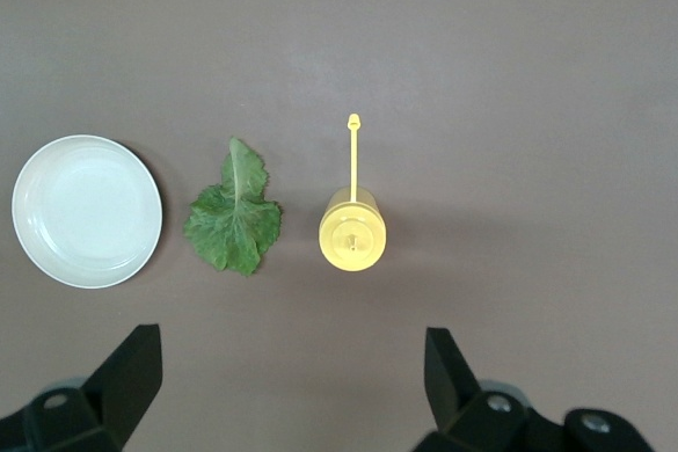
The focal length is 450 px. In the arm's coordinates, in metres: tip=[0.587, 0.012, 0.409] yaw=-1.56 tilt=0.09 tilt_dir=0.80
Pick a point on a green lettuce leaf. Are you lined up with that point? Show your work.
Green lettuce leaf: pixel (233, 225)
Spot straight below the gripper: (330, 226)
Offset right in the picture ≈ -0.130 m
Offset up in the picture ≈ -0.023 m
Picture right, in the arm's axes = (cos(yaw), sin(yaw)) = (cos(-1.56), sin(-1.56)) = (0.011, -1.000)
Picture up, in the arm's axes = (-sin(yaw), cos(yaw)) = (1.000, 0.011)
Move = offset right × picture right + offset up × picture up = -0.130 × (0.011, -1.000) + (-0.023) × (1.000, 0.011) = (-0.024, 0.130) m
New position = tip + move = (0.587, 0.012) + (-0.024, 0.130) = (0.563, 0.142) m
Distance to move = √((-0.024)² + 0.130²) = 0.132 m
Lined up (within 0.02 m)? 0.132 ≥ 0.02, so no
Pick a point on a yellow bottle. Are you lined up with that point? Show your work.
Yellow bottle: pixel (351, 226)
Spot straight below the gripper: (330, 226)
Offset right in the picture ≈ 0.019 m
Offset up in the picture ≈ 0.001 m
Picture right, in the arm's axes = (cos(yaw), sin(yaw)) = (cos(-1.56), sin(-1.56)) = (0.011, -1.000)
Picture up, in the arm's axes = (-sin(yaw), cos(yaw)) = (1.000, 0.011)
Move = offset right × picture right + offset up × picture up = 0.019 × (0.011, -1.000) + 0.001 × (1.000, 0.011) = (0.001, -0.019) m
New position = tip + move = (0.587, 0.012) + (0.001, -0.019) = (0.588, -0.007) m
Distance to move = √(0.001² + (-0.019)²) = 0.019 m
Lined up (within 0.02 m)? 0.019 < 0.02, so yes
